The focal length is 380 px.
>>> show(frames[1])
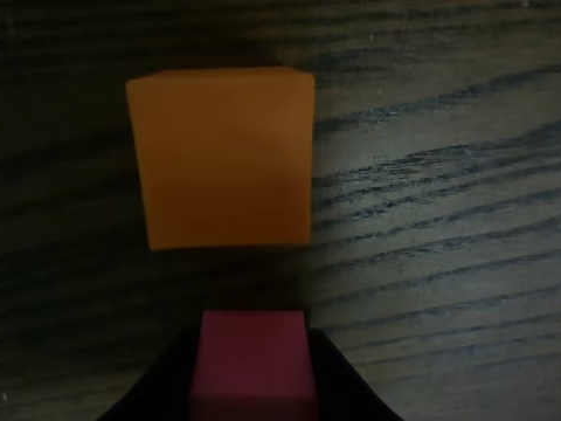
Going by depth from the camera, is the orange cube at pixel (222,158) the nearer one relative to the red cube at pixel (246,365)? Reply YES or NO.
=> YES
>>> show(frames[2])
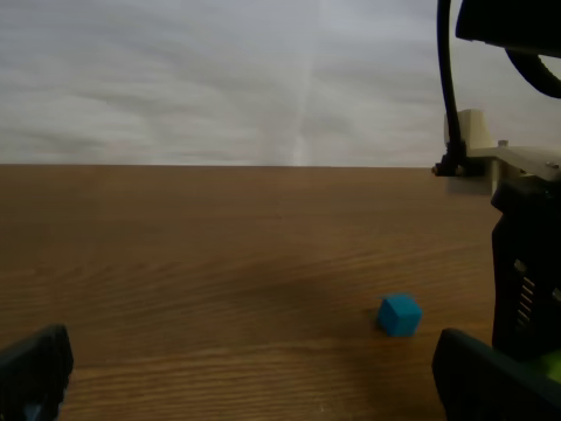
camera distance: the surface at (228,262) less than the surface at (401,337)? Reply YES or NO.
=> NO
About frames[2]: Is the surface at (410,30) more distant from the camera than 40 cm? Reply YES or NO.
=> YES
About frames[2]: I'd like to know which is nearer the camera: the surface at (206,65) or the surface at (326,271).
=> The surface at (326,271) sits closer.
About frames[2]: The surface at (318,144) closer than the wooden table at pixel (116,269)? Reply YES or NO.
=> NO
